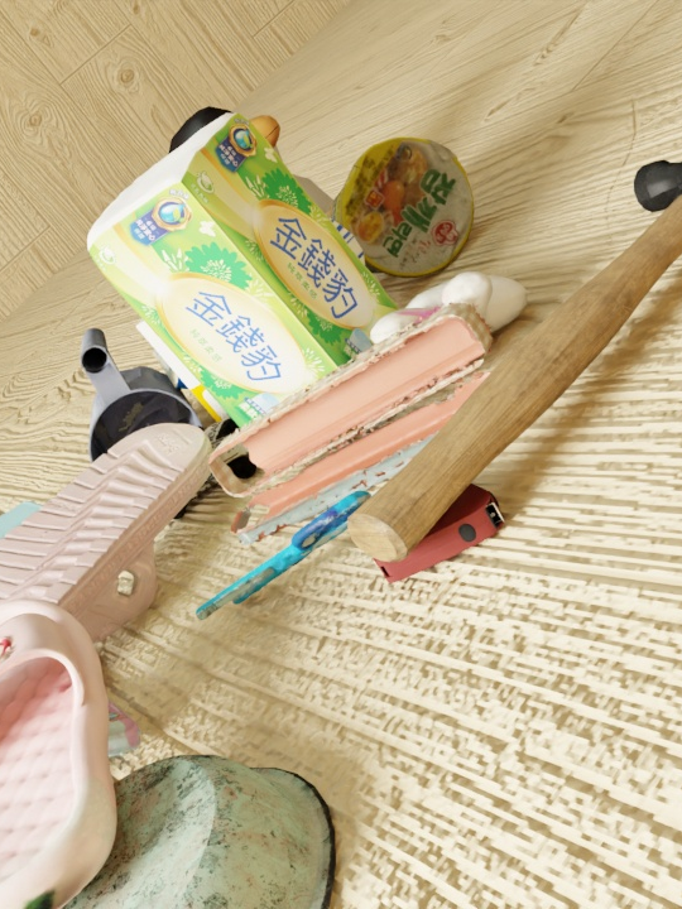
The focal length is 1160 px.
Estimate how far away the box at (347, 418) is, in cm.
63.7
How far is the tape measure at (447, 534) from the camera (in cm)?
52.3
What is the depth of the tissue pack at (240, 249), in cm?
71.8
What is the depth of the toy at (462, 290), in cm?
66.9
